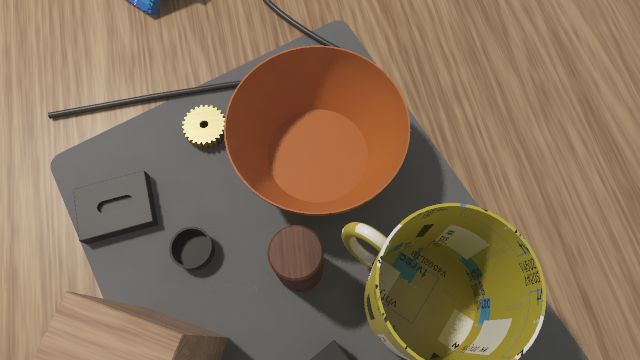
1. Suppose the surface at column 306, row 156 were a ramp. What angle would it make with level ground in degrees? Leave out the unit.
0
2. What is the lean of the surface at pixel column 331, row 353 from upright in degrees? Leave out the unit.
90
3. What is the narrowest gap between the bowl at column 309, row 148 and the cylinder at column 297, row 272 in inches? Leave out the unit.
0.4
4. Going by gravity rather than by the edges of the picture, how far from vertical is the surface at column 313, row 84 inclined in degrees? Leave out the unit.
28
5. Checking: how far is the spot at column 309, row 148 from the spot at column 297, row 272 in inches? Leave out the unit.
5.4
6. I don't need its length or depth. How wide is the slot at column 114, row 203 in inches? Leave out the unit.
0.4
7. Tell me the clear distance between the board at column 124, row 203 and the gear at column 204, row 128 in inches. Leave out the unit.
1.8
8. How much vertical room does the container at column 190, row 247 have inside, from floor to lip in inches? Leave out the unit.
0.5
